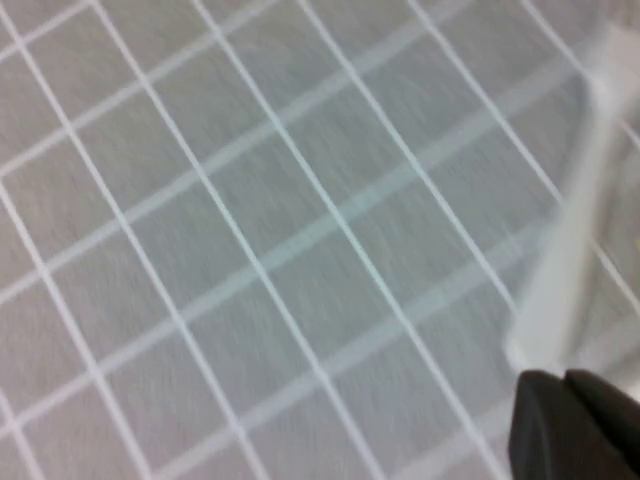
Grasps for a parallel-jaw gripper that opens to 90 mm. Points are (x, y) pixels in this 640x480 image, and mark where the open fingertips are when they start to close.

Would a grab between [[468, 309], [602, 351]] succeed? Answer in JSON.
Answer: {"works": true}

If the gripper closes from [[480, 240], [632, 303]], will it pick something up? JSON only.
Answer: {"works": true}

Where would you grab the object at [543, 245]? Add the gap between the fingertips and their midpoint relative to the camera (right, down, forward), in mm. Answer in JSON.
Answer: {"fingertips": [[499, 250], [609, 283]], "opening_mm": 42, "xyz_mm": [92, 5, 237]}

